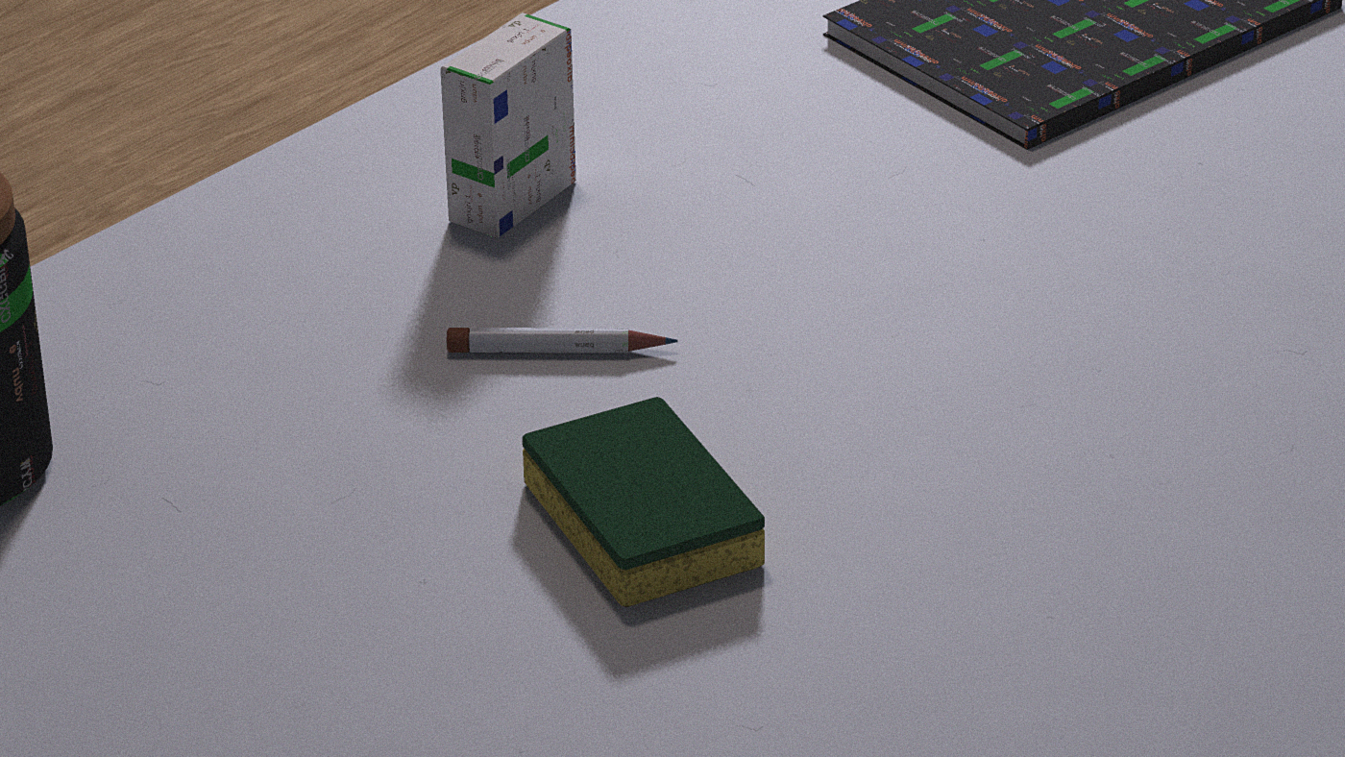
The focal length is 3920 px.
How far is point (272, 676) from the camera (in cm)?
163.0
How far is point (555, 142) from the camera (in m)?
1.93
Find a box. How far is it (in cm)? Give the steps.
Position in the image: (508, 124)
Opposite edges: (504, 24), (511, 227)
Apparent size = sqrt((511 - 504)^2 + (227 - 24)^2) = 203 px
Actual size ≈ 9.9 cm
Distance = focal length * actual size / apparent size = 3920 * 9.9 / 203 = 191.2 cm
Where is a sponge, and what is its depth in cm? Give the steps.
Position in the image: (643, 500)
Opposite edges: (578, 551), (706, 450)
Apparent size = sqrt((706 - 578)^2 + (551 - 450)^2) = 163 px
Actual size ≈ 7.5 cm
Distance = focal length * actual size / apparent size = 3920 * 7.5 / 163 = 180.4 cm
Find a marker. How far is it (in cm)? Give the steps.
Position in the image: (550, 340)
Opposite edges: (447, 340), (677, 340)
Apparent size = 677 - 447 = 230 px
Actual size ≈ 10.7 cm
Distance = focal length * actual size / apparent size = 3920 * 10.7 / 230 = 182.4 cm
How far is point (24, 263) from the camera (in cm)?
169.2
